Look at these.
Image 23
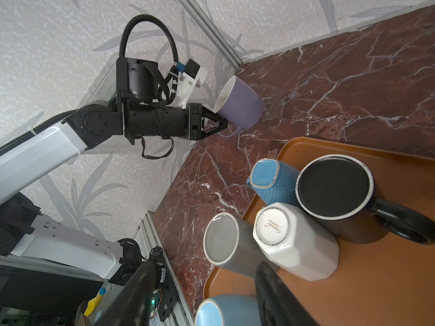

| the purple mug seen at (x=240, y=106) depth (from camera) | 15 inches |
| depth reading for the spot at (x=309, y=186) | 10 inches |
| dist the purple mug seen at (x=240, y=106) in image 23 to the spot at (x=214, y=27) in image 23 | 20 inches |
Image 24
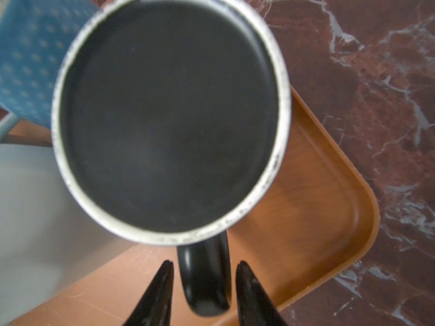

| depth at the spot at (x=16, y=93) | 3 inches |
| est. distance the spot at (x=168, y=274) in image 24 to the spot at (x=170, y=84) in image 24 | 3 inches |
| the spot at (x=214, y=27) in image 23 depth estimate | 28 inches |
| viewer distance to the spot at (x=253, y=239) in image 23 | 11 inches |
